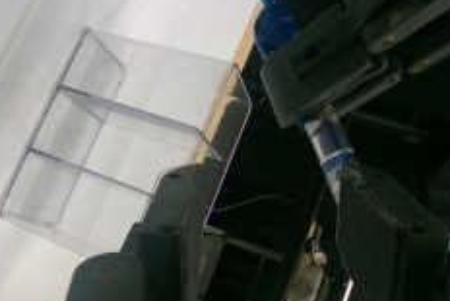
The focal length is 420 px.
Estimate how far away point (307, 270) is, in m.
1.743
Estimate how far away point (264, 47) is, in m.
0.163
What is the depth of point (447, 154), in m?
2.091
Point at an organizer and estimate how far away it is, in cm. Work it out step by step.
Pixel: (142, 100)
Opposite edges: (81, 252), (175, 52)
Apparent size = √((175 - 81)² + (252 - 52)²) = 221 px
True size ≈ 12.2 cm
Distance = focal length · true size / apparent size = 420 · 12.2 / 221 = 23.2 cm
